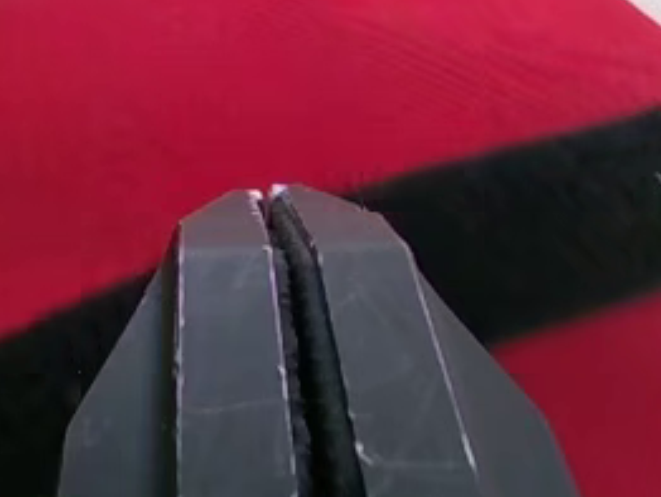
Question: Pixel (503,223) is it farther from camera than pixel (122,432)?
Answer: Yep

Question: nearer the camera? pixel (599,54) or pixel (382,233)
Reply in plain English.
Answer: Pixel (382,233).

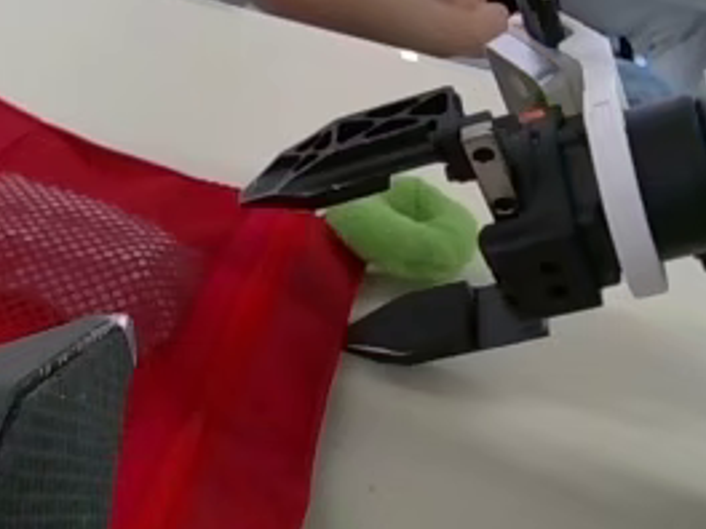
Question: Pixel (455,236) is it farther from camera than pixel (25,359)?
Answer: Yep

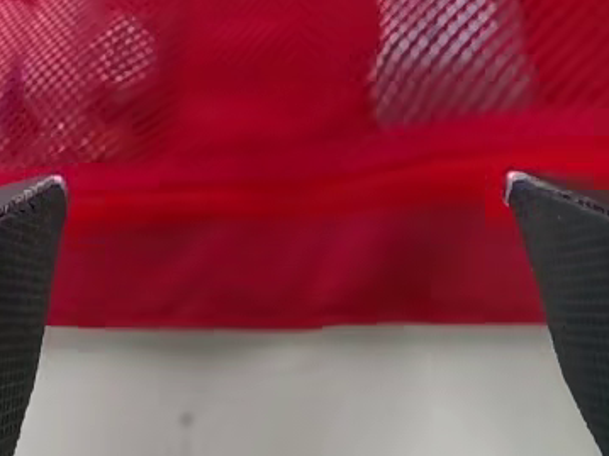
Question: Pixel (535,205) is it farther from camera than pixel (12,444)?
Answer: Yep

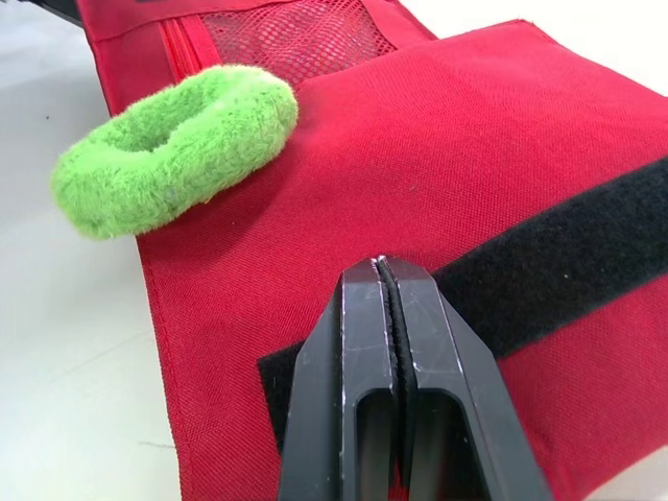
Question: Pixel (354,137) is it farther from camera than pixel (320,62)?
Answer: Nope

